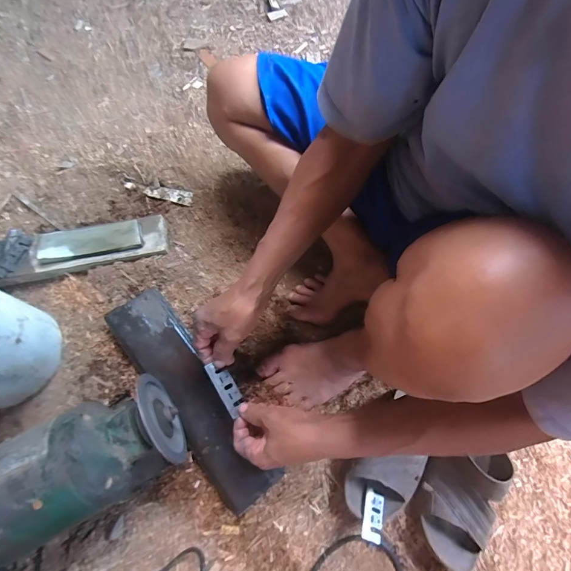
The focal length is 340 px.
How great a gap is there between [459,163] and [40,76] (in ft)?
3.209

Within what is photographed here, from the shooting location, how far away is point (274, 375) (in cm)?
59.1

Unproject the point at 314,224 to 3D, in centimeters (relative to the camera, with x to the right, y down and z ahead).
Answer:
(3.8, -7.8, 43.5)

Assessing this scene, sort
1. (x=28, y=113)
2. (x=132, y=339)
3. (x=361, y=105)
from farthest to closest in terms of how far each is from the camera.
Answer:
(x=28, y=113)
(x=132, y=339)
(x=361, y=105)

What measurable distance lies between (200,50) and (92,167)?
1.238 feet

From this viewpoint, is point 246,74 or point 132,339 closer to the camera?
point 246,74

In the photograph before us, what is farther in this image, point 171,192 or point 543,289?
point 171,192

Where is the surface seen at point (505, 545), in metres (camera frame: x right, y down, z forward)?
(0.353, 0.416, 0.539)

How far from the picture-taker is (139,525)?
0.519 metres

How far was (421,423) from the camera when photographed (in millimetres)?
380

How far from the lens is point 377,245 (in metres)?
0.523

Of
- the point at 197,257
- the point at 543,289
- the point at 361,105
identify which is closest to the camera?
the point at 543,289

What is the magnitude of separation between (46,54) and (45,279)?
59.3 centimetres

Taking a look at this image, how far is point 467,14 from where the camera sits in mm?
205

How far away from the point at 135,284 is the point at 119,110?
1.397ft

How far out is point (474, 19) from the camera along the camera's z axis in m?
0.204

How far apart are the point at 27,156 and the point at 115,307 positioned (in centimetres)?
41.6

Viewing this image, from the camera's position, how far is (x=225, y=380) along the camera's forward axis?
48.7 cm

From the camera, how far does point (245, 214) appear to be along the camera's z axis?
696 mm

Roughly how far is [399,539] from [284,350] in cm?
34.5

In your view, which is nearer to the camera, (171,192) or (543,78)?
(543,78)

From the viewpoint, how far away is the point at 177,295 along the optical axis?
2.098ft

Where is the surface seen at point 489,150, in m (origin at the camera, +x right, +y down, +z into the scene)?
(0.152, -0.100, 0.249)
